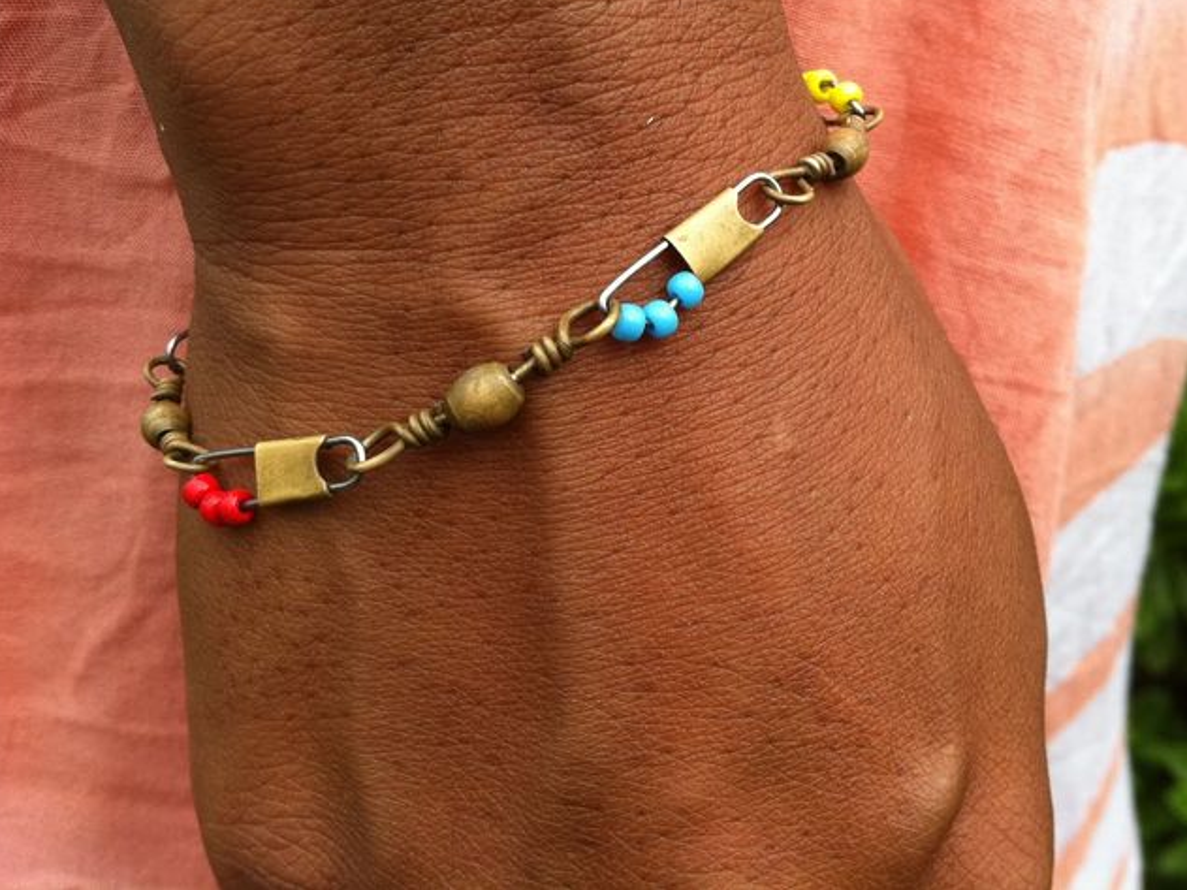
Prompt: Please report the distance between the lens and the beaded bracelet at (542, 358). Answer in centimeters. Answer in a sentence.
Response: The beaded bracelet at (542, 358) has a depth from the camera of 18.1 centimeters.

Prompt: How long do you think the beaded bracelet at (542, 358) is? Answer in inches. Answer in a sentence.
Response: The span of the beaded bracelet at (542, 358) along its longest direction is 2.7 inches.

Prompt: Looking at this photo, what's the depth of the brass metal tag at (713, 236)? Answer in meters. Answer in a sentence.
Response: Measured from the camera, the brass metal tag at (713, 236) is 0.184 meters away.

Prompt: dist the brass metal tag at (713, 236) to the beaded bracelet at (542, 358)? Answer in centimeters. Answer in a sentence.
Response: The 3D distance between the brass metal tag at (713, 236) and the beaded bracelet at (542, 358) comes to 1.8 centimeters.

